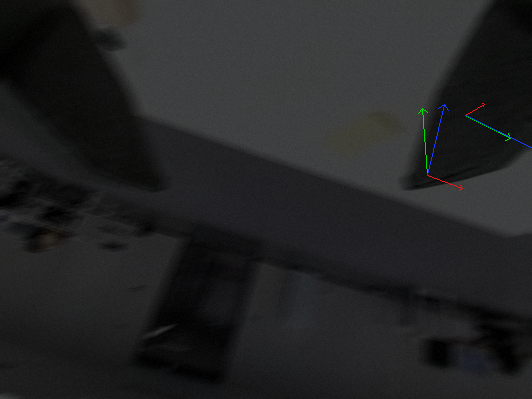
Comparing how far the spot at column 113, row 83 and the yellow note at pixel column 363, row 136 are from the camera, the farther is the yellow note at pixel column 363, row 136.
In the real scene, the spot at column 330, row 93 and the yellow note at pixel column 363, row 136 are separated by 9cm, point to point.
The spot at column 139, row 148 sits 8cm from the camera.
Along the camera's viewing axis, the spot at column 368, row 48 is 24cm out.
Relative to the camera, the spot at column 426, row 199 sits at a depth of 45cm.
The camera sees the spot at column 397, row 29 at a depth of 22cm.
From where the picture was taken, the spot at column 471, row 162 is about 7cm away.
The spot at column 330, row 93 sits 30cm from the camera.
